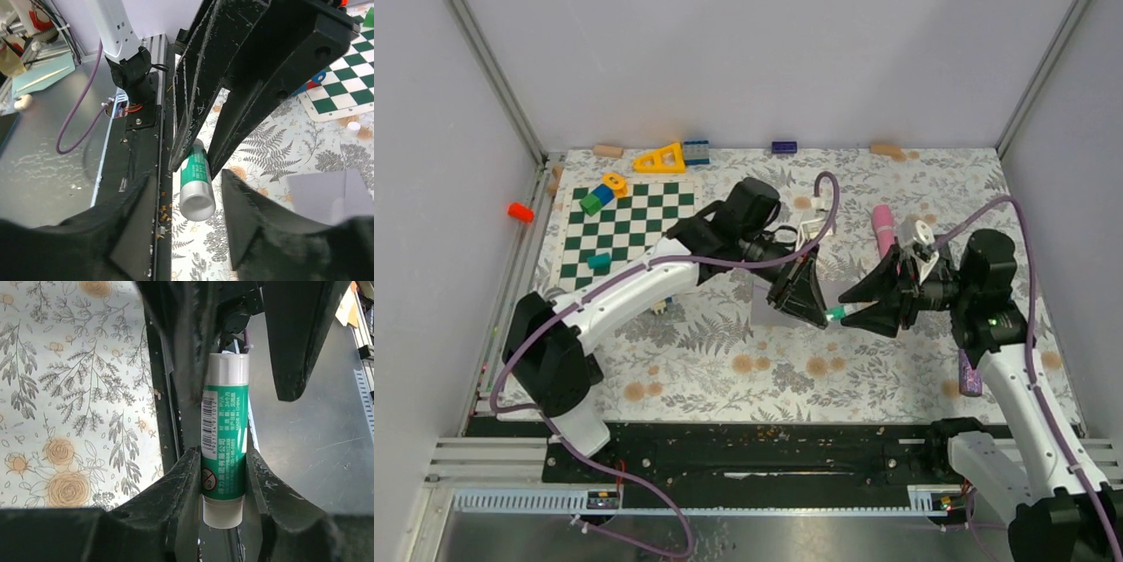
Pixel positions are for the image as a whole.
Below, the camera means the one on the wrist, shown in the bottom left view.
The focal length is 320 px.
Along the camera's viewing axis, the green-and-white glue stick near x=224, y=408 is 5in out.
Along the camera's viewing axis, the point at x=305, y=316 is 4in out.
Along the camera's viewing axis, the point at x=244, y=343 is 21in out.
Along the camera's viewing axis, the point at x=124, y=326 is 17in out.
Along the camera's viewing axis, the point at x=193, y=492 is 4in out.
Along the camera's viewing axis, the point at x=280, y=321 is 5in out.
